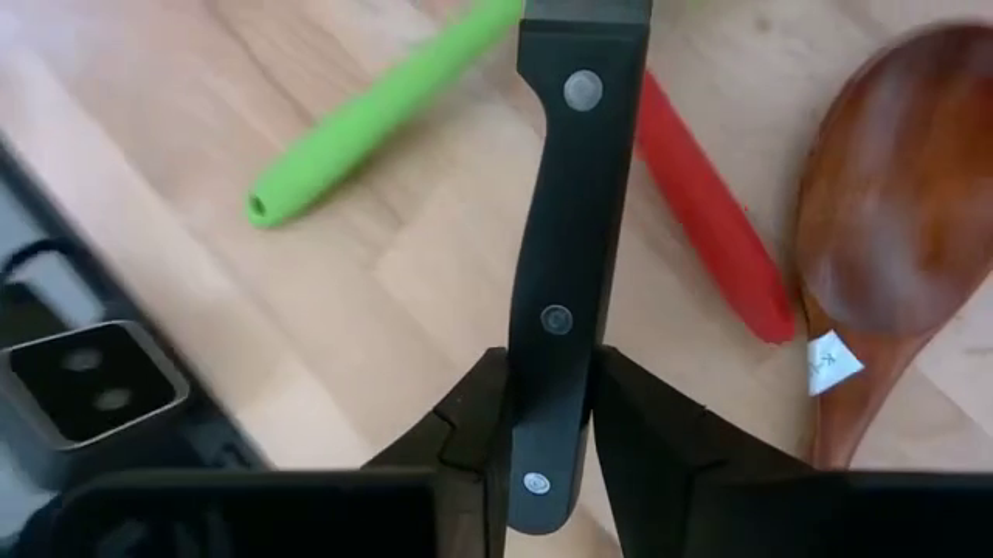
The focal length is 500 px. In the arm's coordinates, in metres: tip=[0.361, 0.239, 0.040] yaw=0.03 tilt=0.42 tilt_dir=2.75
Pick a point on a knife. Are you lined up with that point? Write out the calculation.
Knife: pixel (562, 264)
Going straight down, the gripper lands at: (546, 365)
Gap right in the picture ~ 0.006 m
Gap up in the picture ~ 0.025 m
Picture right, in the arm's axes = (cos(yaw), sin(yaw)) = (cos(0.03), sin(0.03)) = (1.000, 0.030)
Picture up, in the arm's axes = (-sin(yaw), cos(yaw)) = (-0.030, 1.000)
Move = gap right * picture right + gap up * picture up = 0.006 * (1.000, 0.030) + 0.025 * (-0.030, 1.000) = (0.005, 0.025) m
Goal = tip + move = (0.361, 0.239) + (0.005, 0.025) = (0.366, 0.264) m
Distance to move = sqrt(0.005**2 + 0.025**2) = 0.025 m
Lined up (within 0.02 m)? 0.025 >= 0.02, so no
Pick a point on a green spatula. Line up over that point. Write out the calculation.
Green spatula: pixel (380, 109)
Going straight down, the gripper lands at: (546, 365)
Gap right in the picture ~ -0.061 m
Gap up in the picture ~ 0.061 m
Picture right, in the arm's axes = (cos(yaw), sin(yaw)) = (cos(0.03), sin(0.03)) = (1.000, 0.030)
Picture up, in the arm's axes = (-sin(yaw), cos(yaw)) = (-0.030, 1.000)
Move = gap right * picture right + gap up * picture up = -0.061 * (1.000, 0.030) + 0.061 * (-0.030, 1.000) = (-0.063, 0.059) m
Goal = tip + move = (0.361, 0.239) + (-0.063, 0.059) = (0.298, 0.298) m
Distance to move = sqrt((-0.063)**2 + 0.059**2) = 0.086 m
Lined up before the move (within 0.02 m)? 0.086 >= 0.02, so no
